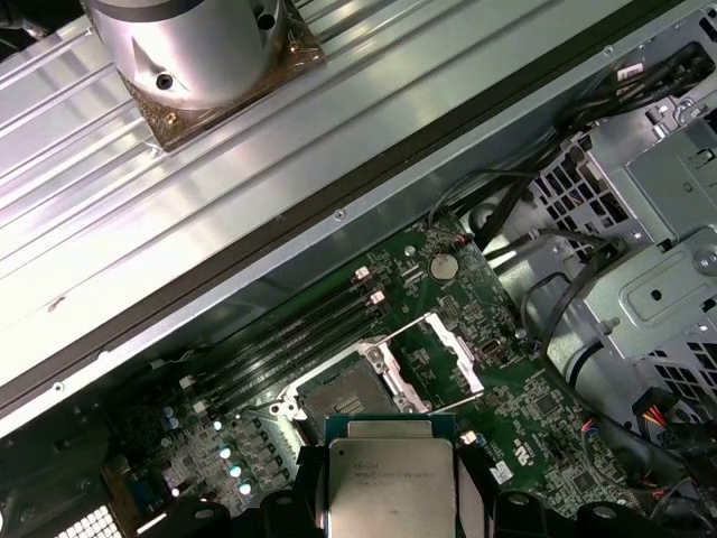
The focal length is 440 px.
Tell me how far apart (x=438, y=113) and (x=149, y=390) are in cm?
31.3

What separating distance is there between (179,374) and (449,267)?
0.216 m

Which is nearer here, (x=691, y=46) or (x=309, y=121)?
(x=691, y=46)

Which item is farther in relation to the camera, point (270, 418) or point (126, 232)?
point (126, 232)

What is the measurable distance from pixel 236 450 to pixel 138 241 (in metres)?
0.189

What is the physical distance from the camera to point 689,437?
0.750 feet

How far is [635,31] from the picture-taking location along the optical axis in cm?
19.3

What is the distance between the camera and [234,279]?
0.185 m

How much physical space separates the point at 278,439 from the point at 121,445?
4.42 inches

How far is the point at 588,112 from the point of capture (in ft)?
0.866

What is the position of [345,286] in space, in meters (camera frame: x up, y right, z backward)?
(-0.008, -0.010, -0.330)

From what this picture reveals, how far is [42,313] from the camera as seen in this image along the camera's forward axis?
36.3 centimetres

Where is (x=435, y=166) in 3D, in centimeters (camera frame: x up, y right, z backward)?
(4.6, 3.3, -18.9)

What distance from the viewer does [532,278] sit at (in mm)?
342

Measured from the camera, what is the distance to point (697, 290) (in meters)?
0.243

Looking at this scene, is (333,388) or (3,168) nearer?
(333,388)

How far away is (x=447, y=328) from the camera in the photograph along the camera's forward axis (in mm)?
326
